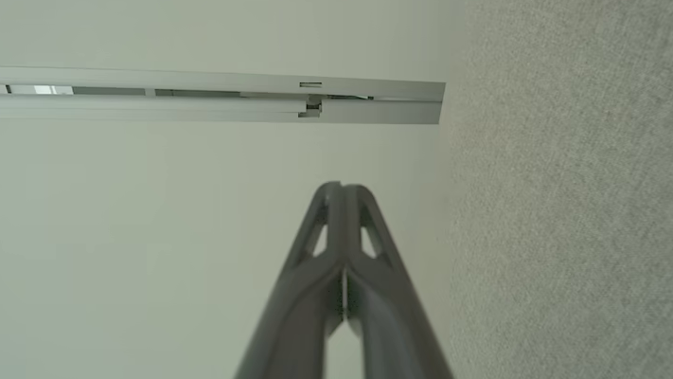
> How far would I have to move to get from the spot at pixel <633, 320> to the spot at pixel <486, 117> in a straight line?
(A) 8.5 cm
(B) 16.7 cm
(B) 16.7 cm
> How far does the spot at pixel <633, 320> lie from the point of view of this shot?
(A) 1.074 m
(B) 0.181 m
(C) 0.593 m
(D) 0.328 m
(B) 0.181 m
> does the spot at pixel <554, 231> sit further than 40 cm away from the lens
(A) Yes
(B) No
(B) No
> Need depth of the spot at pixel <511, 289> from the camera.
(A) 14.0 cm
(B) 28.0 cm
(B) 28.0 cm
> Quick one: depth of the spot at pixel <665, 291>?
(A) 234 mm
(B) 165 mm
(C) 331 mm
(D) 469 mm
(B) 165 mm
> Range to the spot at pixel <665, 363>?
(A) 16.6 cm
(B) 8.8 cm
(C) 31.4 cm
(A) 16.6 cm
